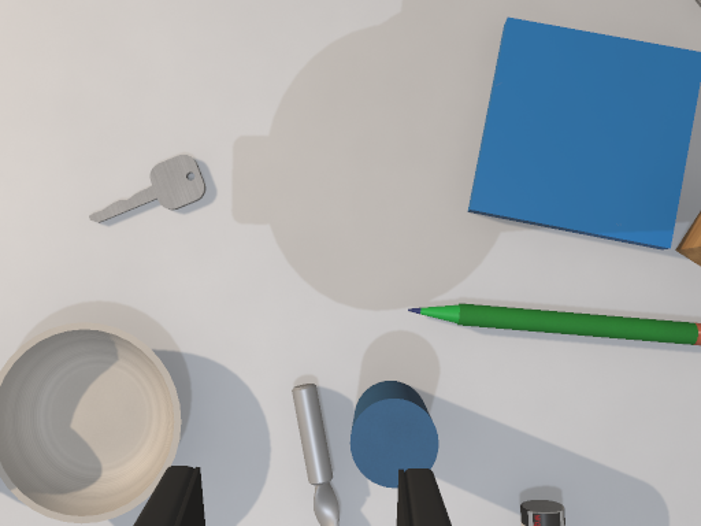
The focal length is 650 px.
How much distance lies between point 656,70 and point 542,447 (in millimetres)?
175

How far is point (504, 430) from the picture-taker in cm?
29.0

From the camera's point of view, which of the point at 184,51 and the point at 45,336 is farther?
the point at 184,51

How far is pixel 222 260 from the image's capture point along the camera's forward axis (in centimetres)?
29.8

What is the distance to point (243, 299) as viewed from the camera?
0.297 metres

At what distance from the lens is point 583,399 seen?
289 millimetres

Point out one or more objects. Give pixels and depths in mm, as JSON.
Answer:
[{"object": "cylinder", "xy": [392, 433], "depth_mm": 241}, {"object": "key", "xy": [162, 188], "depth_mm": 298}, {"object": "pen", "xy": [567, 323], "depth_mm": 281}, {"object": "tile", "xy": [586, 133], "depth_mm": 287}, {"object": "bowl", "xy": [86, 422], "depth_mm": 293}]

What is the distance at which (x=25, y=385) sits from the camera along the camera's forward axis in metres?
0.288

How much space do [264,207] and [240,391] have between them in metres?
0.085

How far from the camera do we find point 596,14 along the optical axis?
29.8cm

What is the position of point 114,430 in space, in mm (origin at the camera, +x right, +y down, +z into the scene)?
(-106, 76, 292)

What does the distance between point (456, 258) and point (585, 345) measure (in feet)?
0.227

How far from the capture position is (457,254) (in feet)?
0.966

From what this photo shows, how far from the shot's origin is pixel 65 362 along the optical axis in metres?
0.292

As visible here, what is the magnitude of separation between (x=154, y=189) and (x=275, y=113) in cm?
6.6

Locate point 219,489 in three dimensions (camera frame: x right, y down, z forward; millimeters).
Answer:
(-59, 102, 293)

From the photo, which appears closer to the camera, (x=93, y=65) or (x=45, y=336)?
(x=45, y=336)
